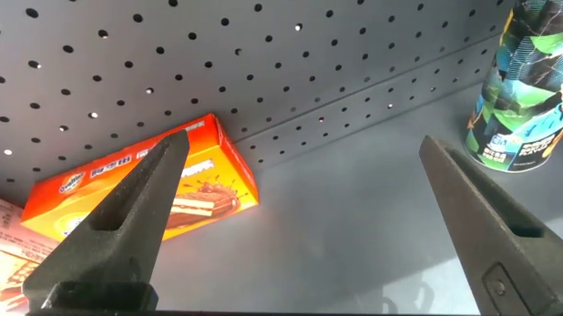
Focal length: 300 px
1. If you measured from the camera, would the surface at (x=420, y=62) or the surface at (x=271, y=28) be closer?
The surface at (x=271, y=28).
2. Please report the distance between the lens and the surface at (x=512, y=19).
About 0.182 metres.
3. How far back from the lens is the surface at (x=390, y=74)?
About 0.280 metres.
